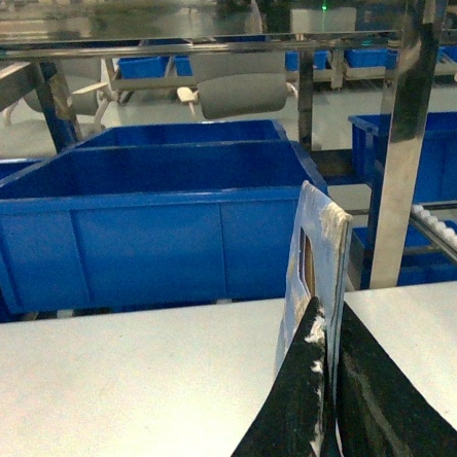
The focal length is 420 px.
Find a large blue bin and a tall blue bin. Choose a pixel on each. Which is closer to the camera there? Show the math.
Large blue bin: at (96, 227), depth ≈ 54.9 cm
Tall blue bin: at (265, 130), depth ≈ 114.5 cm
Compare the depths: 54.9 < 114.5
Closer to the camera: large blue bin
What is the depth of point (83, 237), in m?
0.55
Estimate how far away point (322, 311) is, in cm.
8.9
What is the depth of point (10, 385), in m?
0.44
